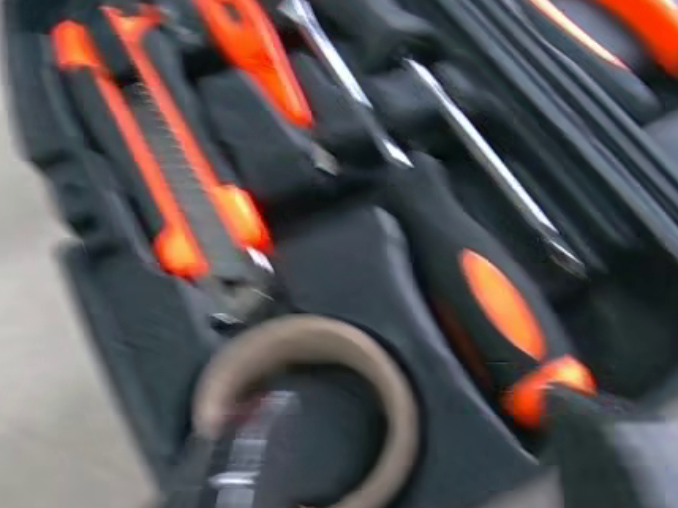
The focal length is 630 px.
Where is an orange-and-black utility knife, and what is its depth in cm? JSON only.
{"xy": [120, 68], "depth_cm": 20.2}
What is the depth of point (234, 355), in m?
0.15
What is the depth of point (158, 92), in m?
0.20
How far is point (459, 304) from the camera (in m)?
0.16
